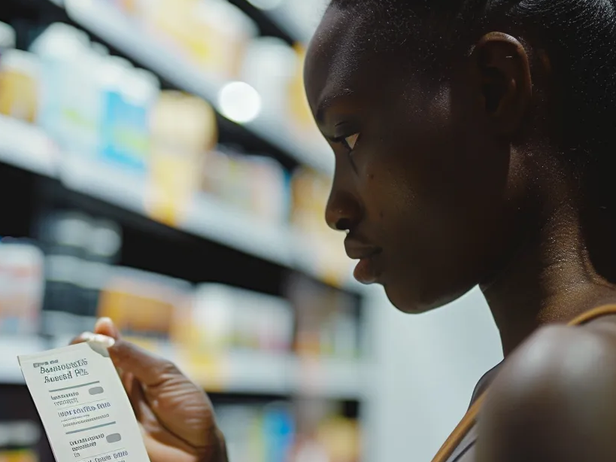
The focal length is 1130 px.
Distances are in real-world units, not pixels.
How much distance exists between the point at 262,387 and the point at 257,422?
178 millimetres

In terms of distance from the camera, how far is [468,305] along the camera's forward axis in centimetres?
394

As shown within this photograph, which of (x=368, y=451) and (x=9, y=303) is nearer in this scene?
(x=9, y=303)

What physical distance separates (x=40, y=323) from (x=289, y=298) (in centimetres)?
163

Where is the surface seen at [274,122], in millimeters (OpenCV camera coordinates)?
(-96, -315, 3283)

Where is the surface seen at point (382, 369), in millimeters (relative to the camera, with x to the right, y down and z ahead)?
(260, 486, 4032)

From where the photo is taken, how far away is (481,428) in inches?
28.9

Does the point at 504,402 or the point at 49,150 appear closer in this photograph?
the point at 504,402

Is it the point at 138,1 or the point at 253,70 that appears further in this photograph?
the point at 253,70

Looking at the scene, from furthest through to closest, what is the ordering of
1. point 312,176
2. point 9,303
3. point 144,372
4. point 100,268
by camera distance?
1. point 312,176
2. point 100,268
3. point 9,303
4. point 144,372

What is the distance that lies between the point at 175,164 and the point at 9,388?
0.71m

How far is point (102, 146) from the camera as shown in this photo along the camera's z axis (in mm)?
2197

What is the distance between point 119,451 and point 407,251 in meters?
0.38

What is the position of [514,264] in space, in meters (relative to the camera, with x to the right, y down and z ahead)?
(0.17, 0.03, 0.93)

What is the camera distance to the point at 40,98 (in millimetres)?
1930

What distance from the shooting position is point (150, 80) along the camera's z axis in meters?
2.61

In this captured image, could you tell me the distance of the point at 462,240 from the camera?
3.02 feet

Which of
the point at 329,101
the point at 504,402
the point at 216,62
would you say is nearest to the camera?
the point at 504,402

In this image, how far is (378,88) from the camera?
945 millimetres

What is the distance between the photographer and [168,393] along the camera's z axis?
4.35ft

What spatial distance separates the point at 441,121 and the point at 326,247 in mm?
2785

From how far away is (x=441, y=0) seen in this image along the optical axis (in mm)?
937

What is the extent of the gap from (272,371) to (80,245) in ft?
3.52
